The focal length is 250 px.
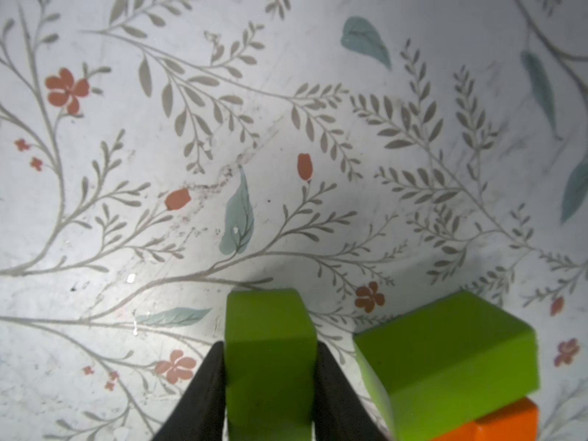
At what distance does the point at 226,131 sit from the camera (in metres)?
0.090

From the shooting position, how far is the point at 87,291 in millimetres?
89

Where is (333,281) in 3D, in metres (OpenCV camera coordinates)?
(0.017, 0.025, 0.113)

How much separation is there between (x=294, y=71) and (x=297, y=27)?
1.4cm

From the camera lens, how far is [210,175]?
92 millimetres

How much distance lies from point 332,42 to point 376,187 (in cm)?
5.5

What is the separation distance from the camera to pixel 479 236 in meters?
0.126

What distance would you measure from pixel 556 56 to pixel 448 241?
85 mm

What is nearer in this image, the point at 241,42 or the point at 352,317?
the point at 241,42

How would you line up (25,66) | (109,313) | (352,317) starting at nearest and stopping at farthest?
(25,66) → (109,313) → (352,317)

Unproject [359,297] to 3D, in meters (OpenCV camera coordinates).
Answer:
(0.029, 0.033, 0.118)

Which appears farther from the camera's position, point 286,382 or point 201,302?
point 201,302

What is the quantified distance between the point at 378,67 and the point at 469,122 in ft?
0.153

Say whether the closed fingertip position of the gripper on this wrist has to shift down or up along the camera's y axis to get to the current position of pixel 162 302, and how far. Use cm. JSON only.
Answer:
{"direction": "up", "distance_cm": 1.8}

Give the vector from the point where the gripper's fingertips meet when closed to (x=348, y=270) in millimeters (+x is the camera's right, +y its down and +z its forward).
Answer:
(32, -28, 18)

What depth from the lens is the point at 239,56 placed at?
3.38 inches

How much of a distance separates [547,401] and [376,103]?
0.191m

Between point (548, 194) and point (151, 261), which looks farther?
point (548, 194)

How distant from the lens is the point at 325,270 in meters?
0.111

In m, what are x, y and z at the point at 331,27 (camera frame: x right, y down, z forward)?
(0.013, -0.066, 0.091)

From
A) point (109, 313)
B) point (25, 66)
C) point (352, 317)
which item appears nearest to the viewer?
point (25, 66)

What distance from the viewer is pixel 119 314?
94 millimetres

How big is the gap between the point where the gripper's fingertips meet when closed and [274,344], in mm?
21

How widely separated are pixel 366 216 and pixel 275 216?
0.130 feet

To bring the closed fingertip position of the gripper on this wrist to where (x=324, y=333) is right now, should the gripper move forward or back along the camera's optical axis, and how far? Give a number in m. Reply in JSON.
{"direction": "forward", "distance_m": 0.022}

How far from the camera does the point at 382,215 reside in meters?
0.112

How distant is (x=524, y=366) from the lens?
4.21 inches
